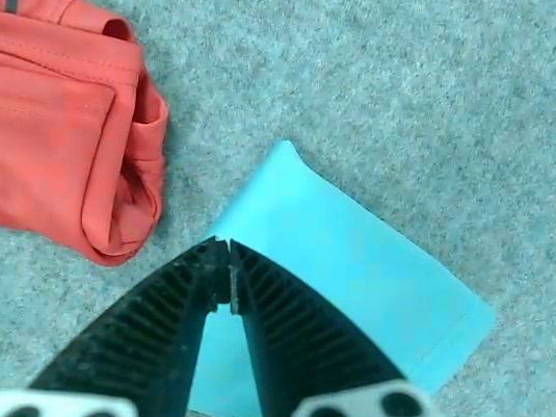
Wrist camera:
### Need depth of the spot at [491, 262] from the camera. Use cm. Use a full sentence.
Measured from the camera, the spot at [491, 262] is 30.2 centimetres away.

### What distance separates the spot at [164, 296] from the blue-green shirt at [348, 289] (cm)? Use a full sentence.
The spot at [164, 296] and the blue-green shirt at [348, 289] are 16.2 centimetres apart.

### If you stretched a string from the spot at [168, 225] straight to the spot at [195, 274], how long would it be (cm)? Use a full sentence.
From the spot at [168, 225] to the spot at [195, 274] it is 13.1 centimetres.

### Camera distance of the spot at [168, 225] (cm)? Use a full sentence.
From the viewpoint of this photo, the spot at [168, 225] is 24.1 centimetres away.

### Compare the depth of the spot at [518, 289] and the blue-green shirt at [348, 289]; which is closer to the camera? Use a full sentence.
For the spot at [518, 289] versus the blue-green shirt at [348, 289], closer to the camera is the blue-green shirt at [348, 289].

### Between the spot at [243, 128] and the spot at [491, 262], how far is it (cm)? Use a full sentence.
The spot at [491, 262] and the spot at [243, 128] are 17.9 centimetres apart.

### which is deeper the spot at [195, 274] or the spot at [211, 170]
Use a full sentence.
Between the spot at [195, 274] and the spot at [211, 170], the one lying at greater depth is the spot at [211, 170].

